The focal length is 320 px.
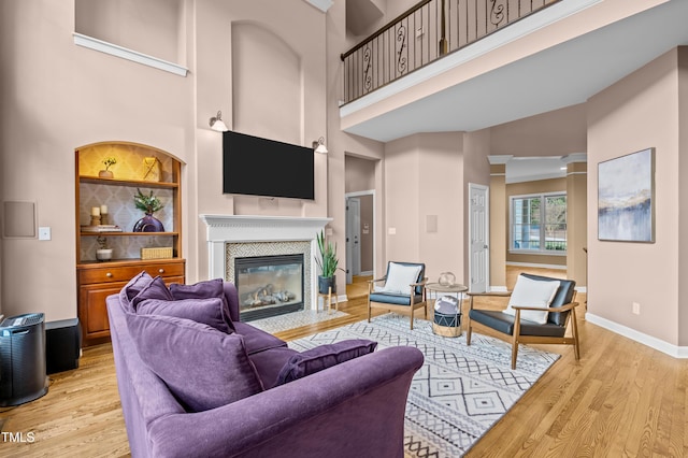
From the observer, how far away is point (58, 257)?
315cm

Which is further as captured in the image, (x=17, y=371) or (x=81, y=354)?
(x=81, y=354)

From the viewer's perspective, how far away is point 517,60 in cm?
327

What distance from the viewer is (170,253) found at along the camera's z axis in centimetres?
397

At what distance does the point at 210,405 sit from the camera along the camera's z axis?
1.08 metres

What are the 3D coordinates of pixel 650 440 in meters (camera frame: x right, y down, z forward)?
(1.84, 1.27, 1.94)

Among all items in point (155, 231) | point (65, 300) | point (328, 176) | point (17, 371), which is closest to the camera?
point (17, 371)

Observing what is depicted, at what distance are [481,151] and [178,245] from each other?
547cm

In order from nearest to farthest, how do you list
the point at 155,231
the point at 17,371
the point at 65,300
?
the point at 17,371
the point at 65,300
the point at 155,231

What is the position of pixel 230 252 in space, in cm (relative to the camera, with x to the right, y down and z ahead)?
(-150, 31, 428)

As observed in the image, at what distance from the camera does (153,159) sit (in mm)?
3936

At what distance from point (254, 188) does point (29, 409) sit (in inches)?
118

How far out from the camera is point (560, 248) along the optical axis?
9.84 metres

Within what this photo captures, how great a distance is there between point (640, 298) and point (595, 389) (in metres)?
1.77

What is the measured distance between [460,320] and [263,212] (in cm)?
295

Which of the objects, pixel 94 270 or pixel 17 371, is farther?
pixel 94 270

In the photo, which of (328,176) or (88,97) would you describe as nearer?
(88,97)

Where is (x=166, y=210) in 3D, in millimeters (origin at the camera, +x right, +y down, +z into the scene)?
(-2318, -245, 4207)

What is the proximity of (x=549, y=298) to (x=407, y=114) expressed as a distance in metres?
3.11

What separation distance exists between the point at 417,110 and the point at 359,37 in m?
3.70

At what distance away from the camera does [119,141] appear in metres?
3.49

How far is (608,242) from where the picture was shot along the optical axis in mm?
4047

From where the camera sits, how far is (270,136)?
471 cm
